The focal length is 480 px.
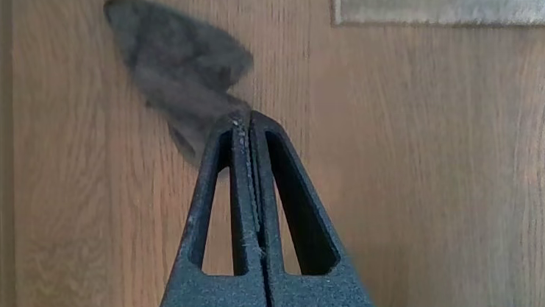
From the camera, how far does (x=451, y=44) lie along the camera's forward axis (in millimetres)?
623

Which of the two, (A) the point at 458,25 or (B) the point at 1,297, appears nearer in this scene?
(B) the point at 1,297

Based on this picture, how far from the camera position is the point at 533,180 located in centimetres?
64.4

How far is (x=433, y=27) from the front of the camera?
2.027ft

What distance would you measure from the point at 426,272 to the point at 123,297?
38.1 centimetres

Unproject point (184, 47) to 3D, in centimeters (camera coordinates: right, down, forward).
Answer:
(-10.5, -12.4, 55.5)

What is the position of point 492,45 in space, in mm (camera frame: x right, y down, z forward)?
(265, -132, 630)

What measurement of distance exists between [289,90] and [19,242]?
0.386 metres

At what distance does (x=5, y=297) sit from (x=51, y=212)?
0.114 m

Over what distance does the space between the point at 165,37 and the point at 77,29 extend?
0.378ft

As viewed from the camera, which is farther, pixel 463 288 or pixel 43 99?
pixel 463 288

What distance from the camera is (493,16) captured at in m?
0.618

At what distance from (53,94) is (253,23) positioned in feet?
0.857

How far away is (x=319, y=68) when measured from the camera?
0.604 m

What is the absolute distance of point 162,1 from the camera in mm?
575

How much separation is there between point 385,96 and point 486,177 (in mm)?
162

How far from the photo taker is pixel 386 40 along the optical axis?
613 mm

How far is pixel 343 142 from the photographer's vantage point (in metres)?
0.612

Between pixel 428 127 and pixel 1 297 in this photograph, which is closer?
pixel 1 297

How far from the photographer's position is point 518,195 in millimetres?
643

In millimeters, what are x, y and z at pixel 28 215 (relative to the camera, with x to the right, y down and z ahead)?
(-304, 78, 559)
